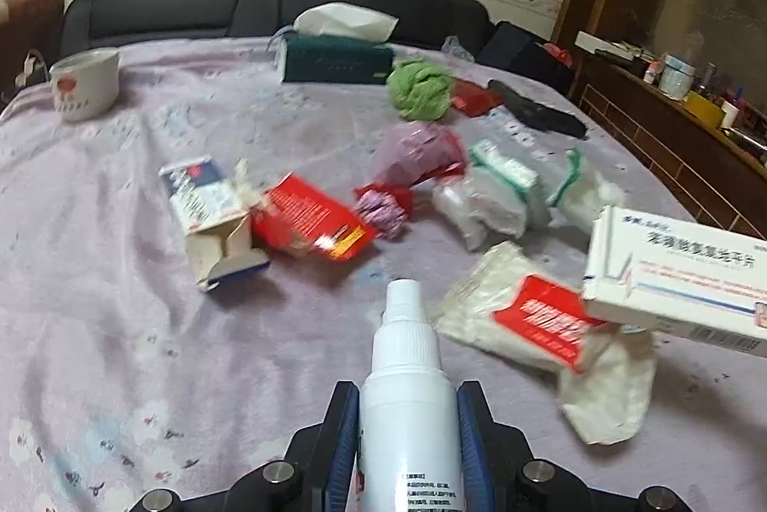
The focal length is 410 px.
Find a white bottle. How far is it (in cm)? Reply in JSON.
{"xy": [409, 465], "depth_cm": 9.6}
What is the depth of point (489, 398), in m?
0.189
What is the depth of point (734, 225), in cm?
66.5
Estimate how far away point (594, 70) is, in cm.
113.7
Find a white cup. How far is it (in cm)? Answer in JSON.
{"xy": [88, 99], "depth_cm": 29.4}
